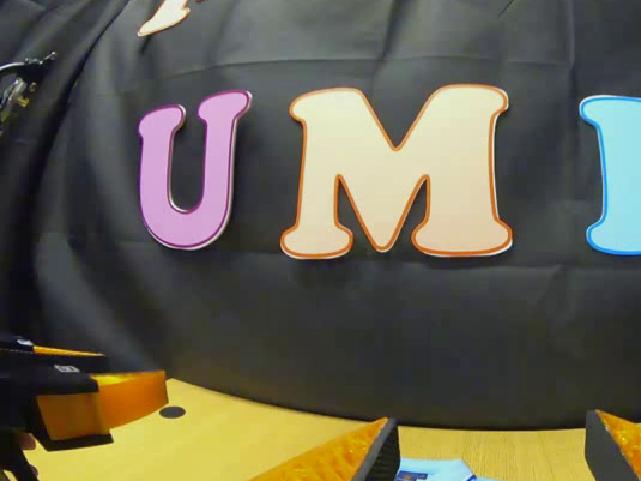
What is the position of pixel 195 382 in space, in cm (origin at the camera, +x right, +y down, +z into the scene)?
(-27.8, 29.8, 69.8)

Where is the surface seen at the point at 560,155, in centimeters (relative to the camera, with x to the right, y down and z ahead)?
(34.7, -15.3, 47.8)

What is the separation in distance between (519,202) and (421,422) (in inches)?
16.86

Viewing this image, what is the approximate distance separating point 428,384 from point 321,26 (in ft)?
2.350

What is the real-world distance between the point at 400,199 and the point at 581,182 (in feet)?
0.905

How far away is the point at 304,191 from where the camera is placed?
581mm

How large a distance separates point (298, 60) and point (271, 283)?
0.424 m

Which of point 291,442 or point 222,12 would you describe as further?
point 222,12

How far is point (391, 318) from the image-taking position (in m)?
0.544

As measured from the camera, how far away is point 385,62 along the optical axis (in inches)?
22.96

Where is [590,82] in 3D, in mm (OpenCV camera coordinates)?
(417, -319, 475)

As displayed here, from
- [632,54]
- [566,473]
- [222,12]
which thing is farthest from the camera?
[222,12]

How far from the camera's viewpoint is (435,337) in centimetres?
52.4

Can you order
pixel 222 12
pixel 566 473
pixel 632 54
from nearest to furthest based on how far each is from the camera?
1. pixel 566 473
2. pixel 632 54
3. pixel 222 12

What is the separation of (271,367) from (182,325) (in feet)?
0.630

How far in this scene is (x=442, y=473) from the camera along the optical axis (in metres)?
0.397

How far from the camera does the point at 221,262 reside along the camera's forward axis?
0.638 metres

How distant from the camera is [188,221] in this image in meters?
0.632

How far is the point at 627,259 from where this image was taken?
42.5 centimetres

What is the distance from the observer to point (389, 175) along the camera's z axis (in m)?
0.543

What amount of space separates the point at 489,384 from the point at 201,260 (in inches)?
20.44

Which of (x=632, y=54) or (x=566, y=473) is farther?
(x=632, y=54)

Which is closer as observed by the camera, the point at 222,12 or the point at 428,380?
the point at 428,380
